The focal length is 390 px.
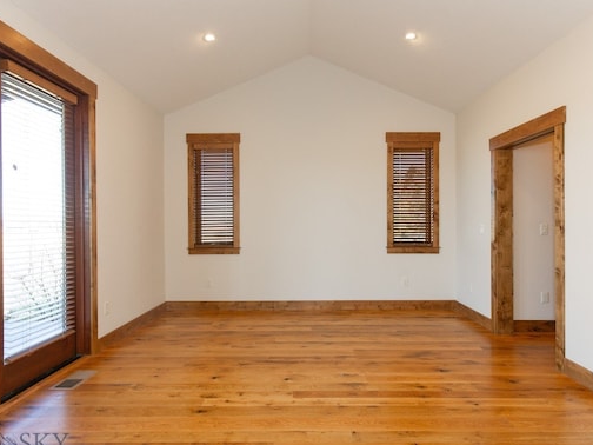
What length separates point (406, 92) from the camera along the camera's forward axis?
5336mm

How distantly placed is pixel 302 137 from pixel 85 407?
405 cm

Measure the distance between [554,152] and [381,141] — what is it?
98.1 inches

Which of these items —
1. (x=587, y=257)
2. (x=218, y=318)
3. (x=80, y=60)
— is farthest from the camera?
(x=218, y=318)

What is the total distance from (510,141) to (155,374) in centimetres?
395

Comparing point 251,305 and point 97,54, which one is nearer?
point 97,54

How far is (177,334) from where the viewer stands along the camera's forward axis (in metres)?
4.32

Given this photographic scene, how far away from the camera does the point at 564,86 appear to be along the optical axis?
3.09m

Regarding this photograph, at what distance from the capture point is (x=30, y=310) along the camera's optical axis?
2.95 metres

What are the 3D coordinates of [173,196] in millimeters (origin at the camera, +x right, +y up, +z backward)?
(-1717, 369, -5492)

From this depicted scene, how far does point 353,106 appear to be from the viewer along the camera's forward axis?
5.47 m

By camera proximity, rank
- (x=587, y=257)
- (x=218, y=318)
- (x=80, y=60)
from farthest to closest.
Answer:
(x=218, y=318)
(x=80, y=60)
(x=587, y=257)

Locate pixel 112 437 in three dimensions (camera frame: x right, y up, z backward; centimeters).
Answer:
(-104, -121, -222)

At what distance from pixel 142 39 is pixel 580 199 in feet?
12.8

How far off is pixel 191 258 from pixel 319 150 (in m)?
2.35

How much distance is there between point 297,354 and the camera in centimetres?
360

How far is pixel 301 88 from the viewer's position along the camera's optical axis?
18.0ft

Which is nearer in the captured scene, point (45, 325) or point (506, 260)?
point (45, 325)

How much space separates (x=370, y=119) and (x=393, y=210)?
131 centimetres

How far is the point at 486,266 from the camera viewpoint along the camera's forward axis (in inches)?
177

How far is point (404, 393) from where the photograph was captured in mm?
2748

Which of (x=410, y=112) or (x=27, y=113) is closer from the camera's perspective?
(x=27, y=113)

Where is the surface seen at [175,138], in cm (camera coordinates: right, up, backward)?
(-169, 118, -550)
